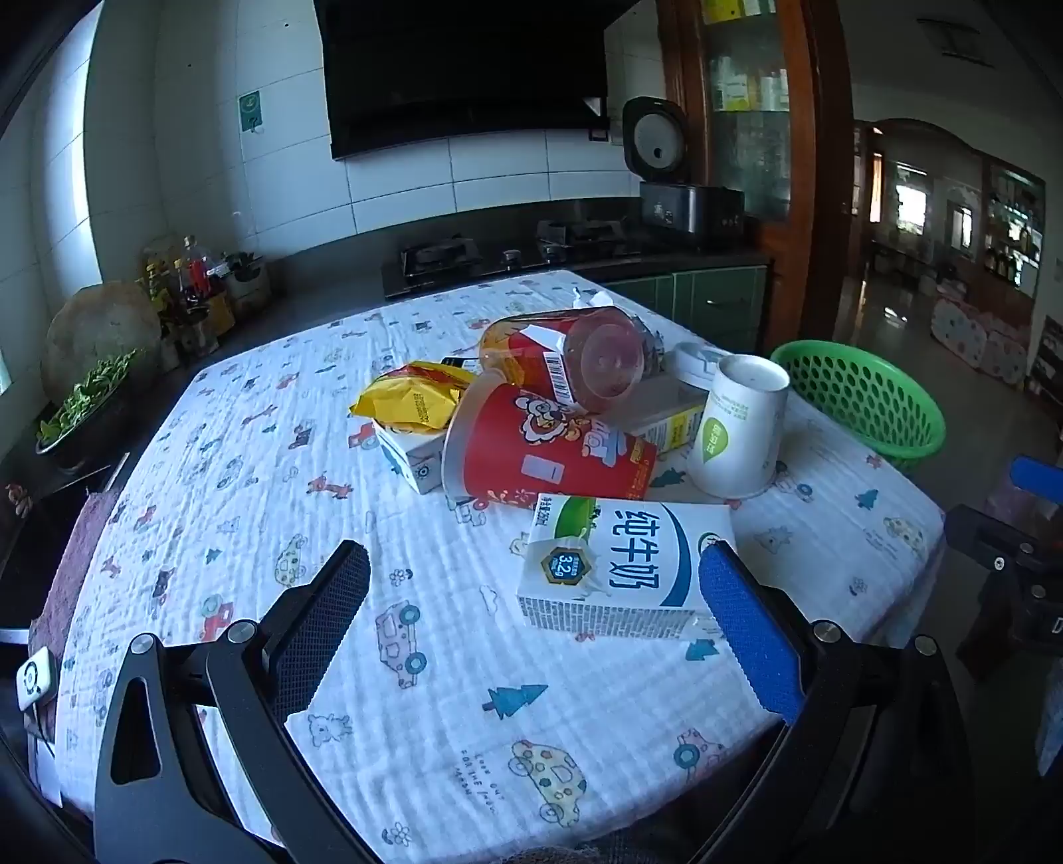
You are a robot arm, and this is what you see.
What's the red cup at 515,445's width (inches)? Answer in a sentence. The true width of the red cup at 515,445 is 2.5 inches.
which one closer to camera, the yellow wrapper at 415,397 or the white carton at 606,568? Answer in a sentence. Depth-wise, of the yellow wrapper at 415,397 and the white carton at 606,568, the nearer is the white carton.
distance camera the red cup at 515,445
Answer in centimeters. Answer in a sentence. The estimated depth of the red cup at 515,445 from the camera is 23.0 centimeters.
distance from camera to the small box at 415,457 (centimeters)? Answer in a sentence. From the lens, the small box at 415,457 is about 27.8 centimeters away.
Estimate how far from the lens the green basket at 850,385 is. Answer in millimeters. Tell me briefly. The green basket at 850,385 sits 497 millimeters from the camera.
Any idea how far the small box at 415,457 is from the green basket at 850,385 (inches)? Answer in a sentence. Taking depth into account, the small box at 415,457 and the green basket at 850,385 are 24.4 inches apart.
